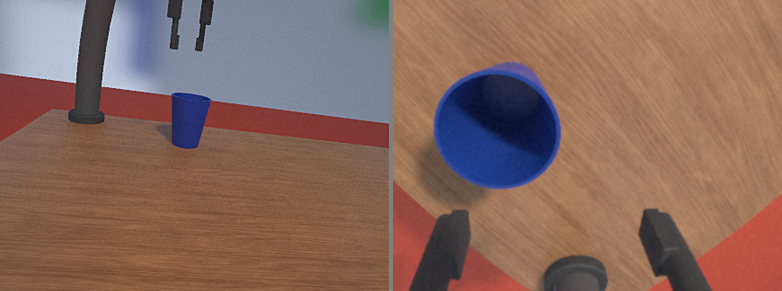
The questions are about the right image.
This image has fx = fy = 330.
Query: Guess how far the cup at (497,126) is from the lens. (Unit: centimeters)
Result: About 31.2 cm.
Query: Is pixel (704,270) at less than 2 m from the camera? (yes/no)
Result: Yes.
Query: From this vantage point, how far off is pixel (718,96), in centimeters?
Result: About 35.6 cm.
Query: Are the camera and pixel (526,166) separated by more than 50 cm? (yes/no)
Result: No.
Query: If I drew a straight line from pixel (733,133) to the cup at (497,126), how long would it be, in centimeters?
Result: About 28.0 cm.
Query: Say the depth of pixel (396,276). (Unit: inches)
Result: About 48.5 in.
